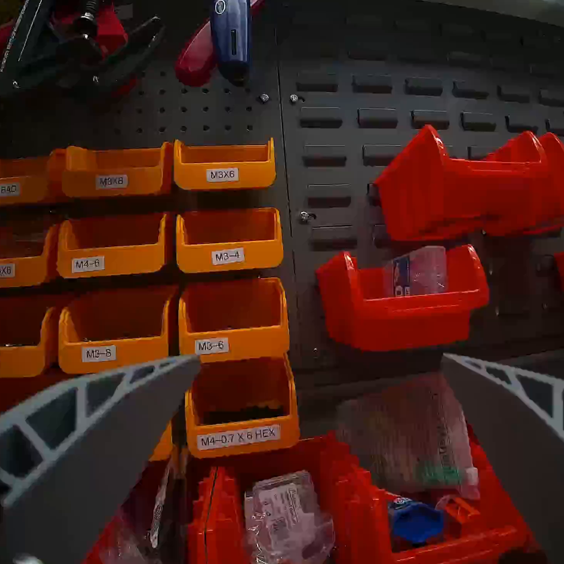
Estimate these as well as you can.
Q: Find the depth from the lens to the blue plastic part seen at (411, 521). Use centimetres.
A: about 23.9 centimeters
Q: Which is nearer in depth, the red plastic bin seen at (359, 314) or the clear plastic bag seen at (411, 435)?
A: the red plastic bin
